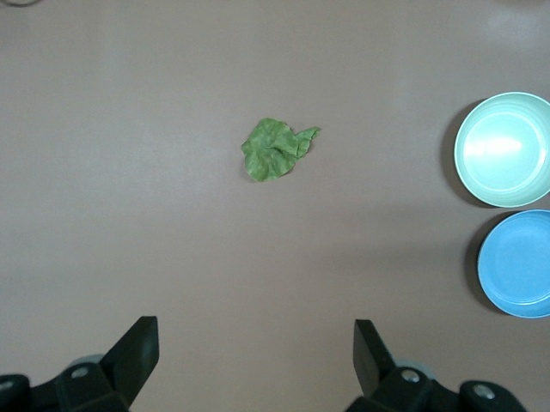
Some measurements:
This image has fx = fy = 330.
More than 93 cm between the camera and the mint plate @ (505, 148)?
no

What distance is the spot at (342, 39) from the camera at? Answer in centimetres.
It's about 58.2 cm away.

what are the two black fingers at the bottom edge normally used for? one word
Gripping

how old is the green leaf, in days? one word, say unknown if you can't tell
Unknown

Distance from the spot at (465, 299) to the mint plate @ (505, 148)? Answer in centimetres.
approx 28.3 cm

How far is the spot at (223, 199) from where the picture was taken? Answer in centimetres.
Its depth is about 60.4 cm.

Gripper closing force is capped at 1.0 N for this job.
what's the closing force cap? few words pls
1.0 N

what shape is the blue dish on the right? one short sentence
The blue dish is round.

